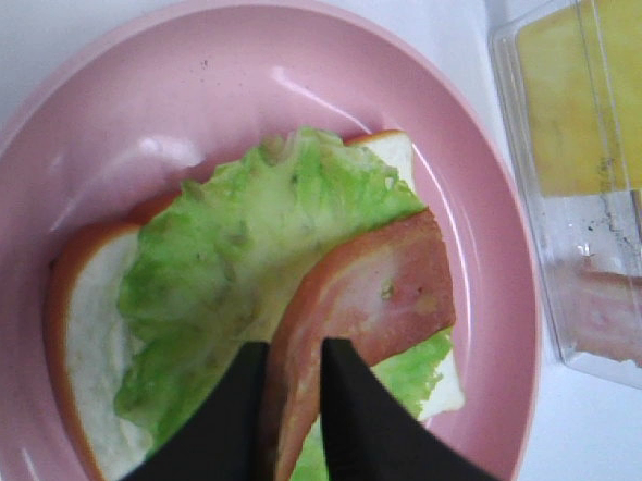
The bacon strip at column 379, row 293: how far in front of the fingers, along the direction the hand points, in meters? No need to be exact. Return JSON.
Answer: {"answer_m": 0.04}
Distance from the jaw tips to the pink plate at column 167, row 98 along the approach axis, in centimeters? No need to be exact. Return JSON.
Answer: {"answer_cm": 6}
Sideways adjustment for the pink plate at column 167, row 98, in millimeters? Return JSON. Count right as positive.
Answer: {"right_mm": -36}
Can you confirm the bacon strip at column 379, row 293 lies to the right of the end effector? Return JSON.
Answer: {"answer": true}
